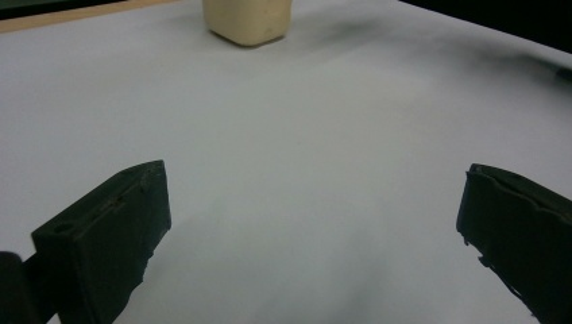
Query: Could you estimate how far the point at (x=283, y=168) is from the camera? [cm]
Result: ~20.5 centimetres
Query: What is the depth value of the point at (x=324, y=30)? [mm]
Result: ~396 millimetres
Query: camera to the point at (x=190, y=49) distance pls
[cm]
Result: ~31.8 centimetres
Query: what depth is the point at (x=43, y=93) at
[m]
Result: ~0.236 metres
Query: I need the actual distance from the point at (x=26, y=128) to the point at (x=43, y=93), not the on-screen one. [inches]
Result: ~1.8 inches
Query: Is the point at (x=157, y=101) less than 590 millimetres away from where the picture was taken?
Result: Yep
